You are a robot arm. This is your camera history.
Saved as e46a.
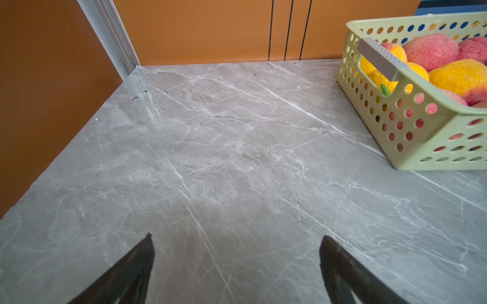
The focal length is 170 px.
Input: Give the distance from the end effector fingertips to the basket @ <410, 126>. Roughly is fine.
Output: Something like 19 cm.
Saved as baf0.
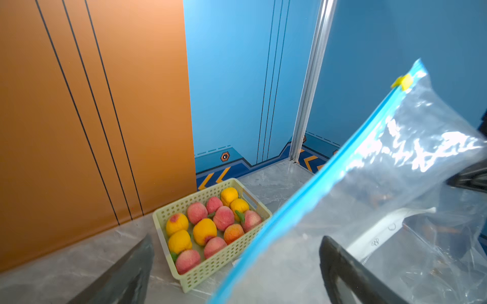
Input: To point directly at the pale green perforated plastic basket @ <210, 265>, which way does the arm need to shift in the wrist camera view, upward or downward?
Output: Down from the camera's view.
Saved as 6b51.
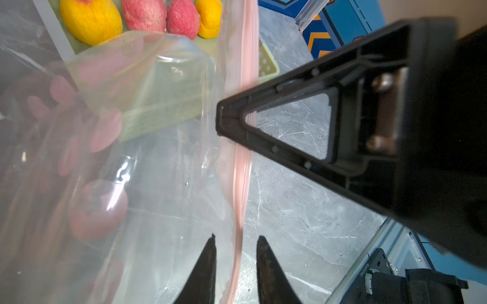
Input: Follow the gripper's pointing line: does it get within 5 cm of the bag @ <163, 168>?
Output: No
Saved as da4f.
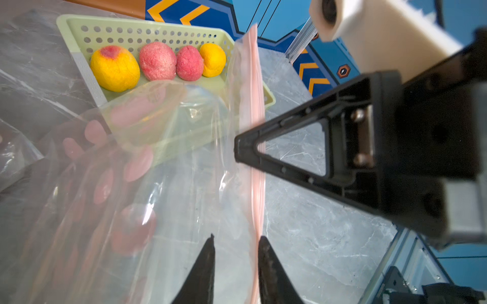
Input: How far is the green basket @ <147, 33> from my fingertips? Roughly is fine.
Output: I estimate 35 cm.
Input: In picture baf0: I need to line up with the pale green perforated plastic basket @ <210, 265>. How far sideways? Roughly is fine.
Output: Something like 7 cm left.
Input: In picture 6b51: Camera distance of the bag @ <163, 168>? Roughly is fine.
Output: 25 cm.
